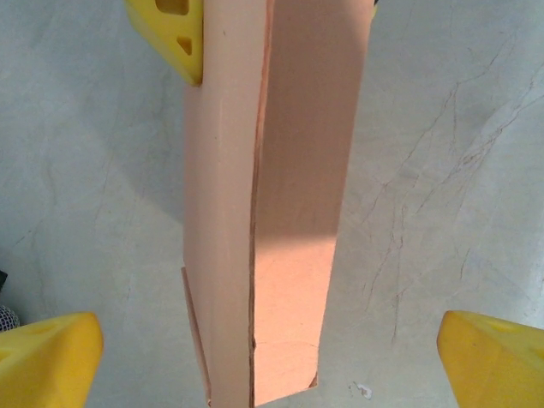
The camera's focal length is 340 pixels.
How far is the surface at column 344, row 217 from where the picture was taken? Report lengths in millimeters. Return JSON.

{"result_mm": 211}

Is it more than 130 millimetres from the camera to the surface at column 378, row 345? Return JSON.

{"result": true}

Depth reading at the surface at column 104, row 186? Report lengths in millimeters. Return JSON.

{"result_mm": 260}

